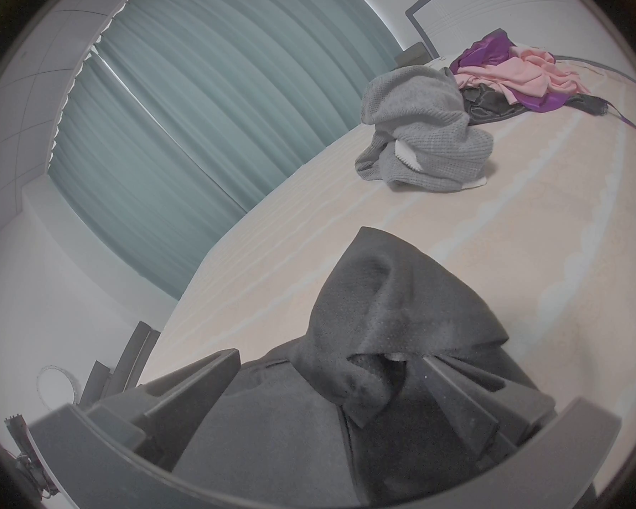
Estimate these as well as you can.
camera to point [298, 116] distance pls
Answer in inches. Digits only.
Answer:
42.4
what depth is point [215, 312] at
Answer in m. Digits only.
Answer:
0.327
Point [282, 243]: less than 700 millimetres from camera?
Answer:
Yes.
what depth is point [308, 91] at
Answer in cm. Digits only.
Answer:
98.4
